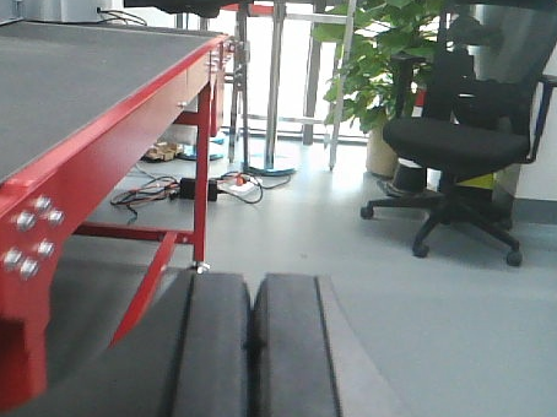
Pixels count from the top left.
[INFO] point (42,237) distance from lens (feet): 2
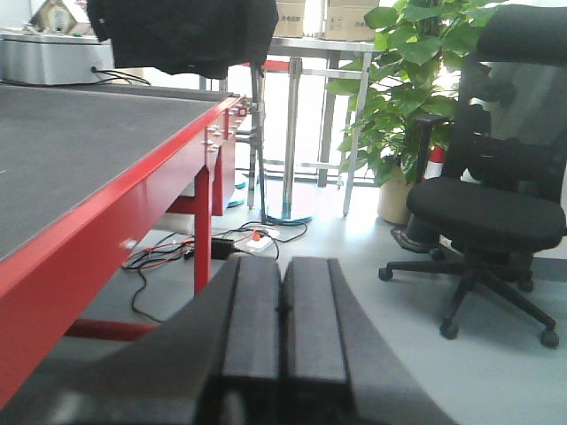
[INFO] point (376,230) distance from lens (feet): 8
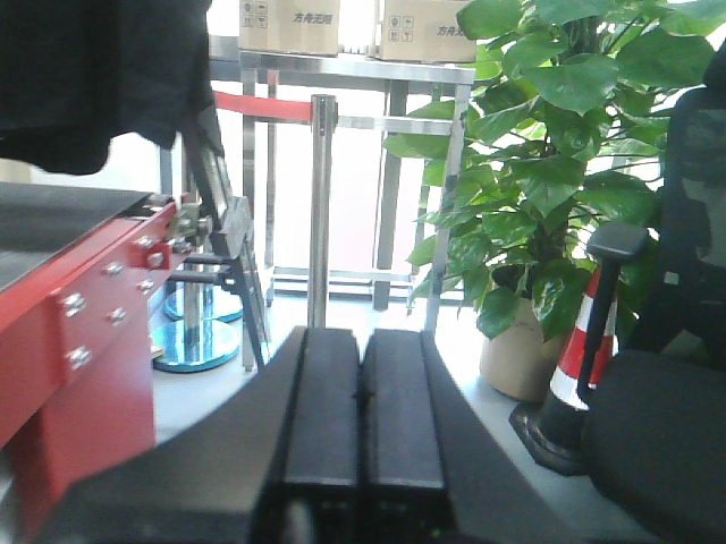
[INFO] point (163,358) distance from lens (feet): 6
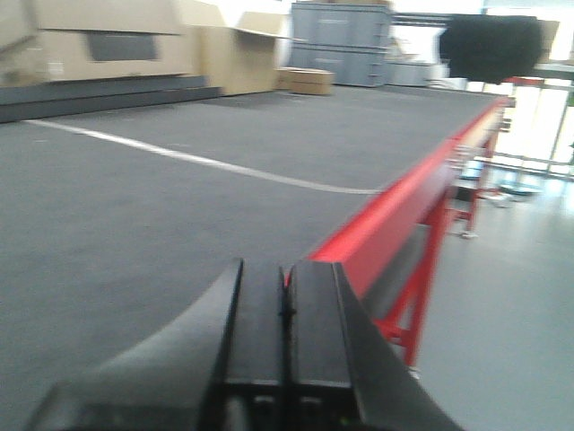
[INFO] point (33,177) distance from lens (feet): 2
